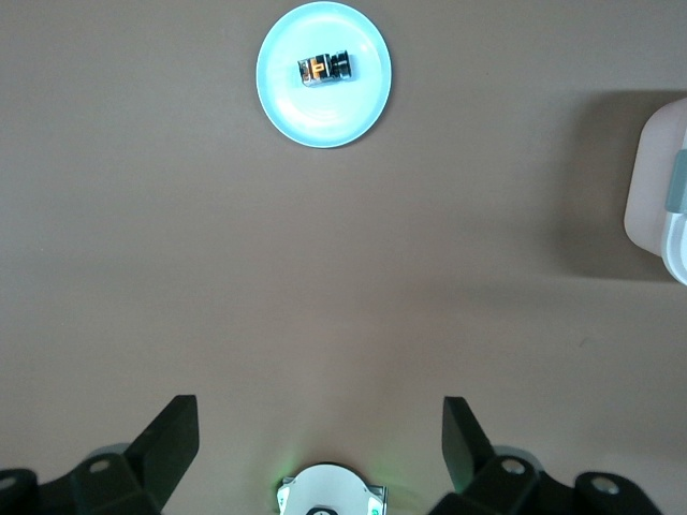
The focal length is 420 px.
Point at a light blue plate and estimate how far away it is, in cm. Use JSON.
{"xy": [325, 115], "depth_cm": 58.7}
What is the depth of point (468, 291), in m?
0.634
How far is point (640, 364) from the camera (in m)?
0.636
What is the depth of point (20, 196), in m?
0.666
